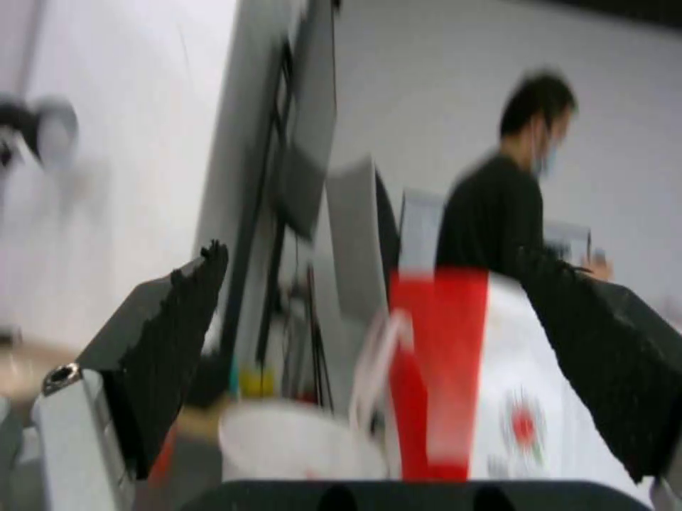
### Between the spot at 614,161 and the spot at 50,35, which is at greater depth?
the spot at 614,161

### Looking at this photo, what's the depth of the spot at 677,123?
about 2.81 m

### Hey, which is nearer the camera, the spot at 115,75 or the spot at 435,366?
the spot at 435,366

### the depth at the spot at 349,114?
about 2.98 m

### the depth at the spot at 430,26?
about 3.01 m

